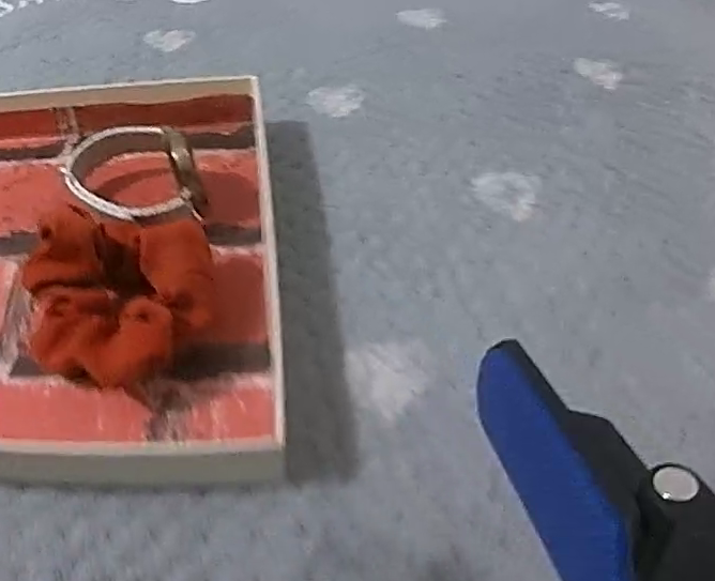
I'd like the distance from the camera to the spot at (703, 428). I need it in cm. The camera is 25.7 cm from the spot at (703, 428).
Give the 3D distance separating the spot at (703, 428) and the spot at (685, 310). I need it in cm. About 6.6 cm, straight-line.
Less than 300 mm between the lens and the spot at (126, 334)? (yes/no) yes
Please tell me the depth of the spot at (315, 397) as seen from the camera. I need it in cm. Close to 27.0 cm.
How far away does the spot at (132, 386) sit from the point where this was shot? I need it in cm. Its depth is about 26.3 cm.
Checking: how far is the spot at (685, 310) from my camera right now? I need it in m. The camera is 0.300 m from the spot at (685, 310).
